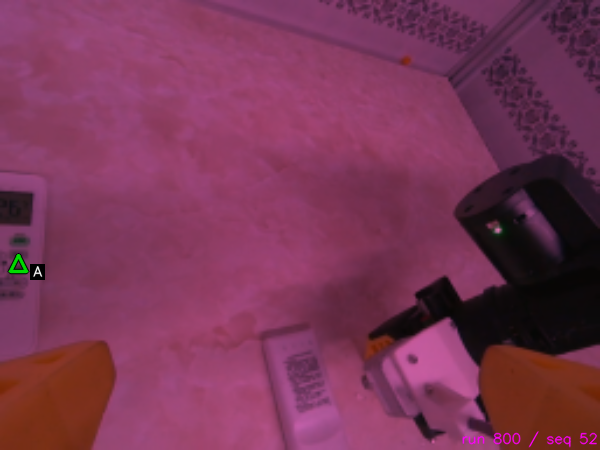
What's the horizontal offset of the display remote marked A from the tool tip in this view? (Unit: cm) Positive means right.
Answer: -18.4
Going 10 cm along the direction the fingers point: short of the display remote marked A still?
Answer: Yes
